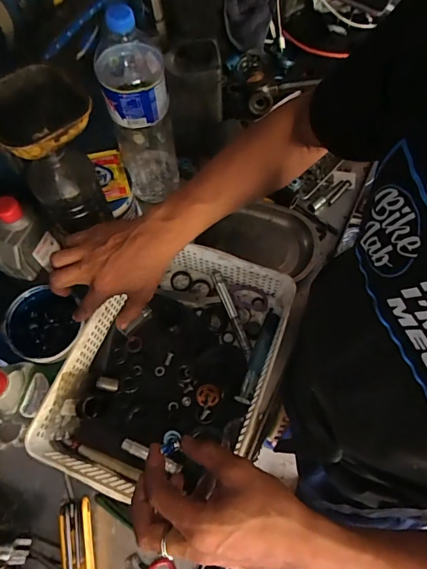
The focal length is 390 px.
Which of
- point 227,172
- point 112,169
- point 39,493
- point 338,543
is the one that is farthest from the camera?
point 112,169

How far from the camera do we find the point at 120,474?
0.505 m

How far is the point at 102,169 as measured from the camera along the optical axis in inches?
24.04

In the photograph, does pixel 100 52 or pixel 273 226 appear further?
pixel 273 226

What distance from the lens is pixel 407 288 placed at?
0.836 ft

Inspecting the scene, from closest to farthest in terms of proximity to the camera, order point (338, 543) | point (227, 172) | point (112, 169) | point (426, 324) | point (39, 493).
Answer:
point (426, 324)
point (338, 543)
point (227, 172)
point (39, 493)
point (112, 169)

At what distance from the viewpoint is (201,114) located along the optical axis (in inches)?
26.41

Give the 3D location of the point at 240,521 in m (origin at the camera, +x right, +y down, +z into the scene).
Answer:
(0.020, 0.175, 0.290)

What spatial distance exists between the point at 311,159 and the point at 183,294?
10.70 inches

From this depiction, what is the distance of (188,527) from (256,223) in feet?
1.572

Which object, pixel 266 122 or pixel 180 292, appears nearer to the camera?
pixel 266 122

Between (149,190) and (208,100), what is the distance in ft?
0.583

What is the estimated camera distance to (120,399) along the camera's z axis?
546 millimetres

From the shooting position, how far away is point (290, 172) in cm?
47.8

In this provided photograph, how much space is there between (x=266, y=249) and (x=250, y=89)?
28.4 cm

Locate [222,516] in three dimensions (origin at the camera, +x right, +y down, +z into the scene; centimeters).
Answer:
(0.7, 17.2, 29.2)

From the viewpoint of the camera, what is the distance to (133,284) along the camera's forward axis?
1.502ft

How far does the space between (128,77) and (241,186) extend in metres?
0.248

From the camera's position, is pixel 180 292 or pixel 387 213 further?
pixel 180 292

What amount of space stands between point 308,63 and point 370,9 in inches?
6.85

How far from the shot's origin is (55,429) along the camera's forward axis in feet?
1.638

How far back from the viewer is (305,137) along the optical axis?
1.468 ft

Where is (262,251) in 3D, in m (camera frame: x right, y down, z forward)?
(0.081, -0.054, 0.649)
